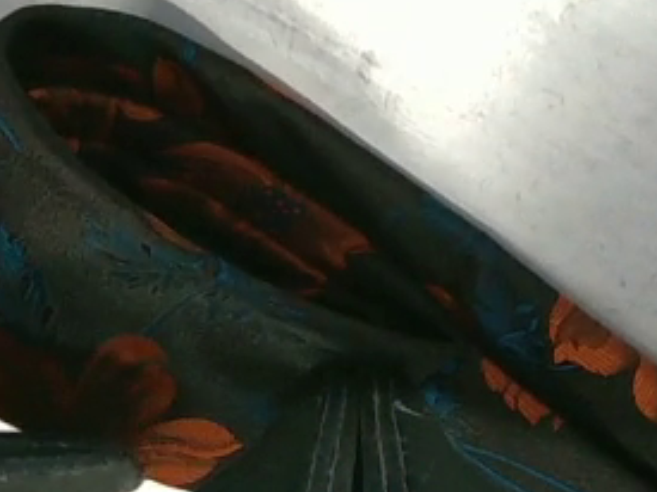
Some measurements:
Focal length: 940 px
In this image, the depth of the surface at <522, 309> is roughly 14 cm.
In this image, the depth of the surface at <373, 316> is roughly 15 cm.
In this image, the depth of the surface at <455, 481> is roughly 9 cm.
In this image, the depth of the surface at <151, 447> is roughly 14 cm.
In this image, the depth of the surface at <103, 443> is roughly 14 cm.
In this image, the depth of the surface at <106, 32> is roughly 14 cm.
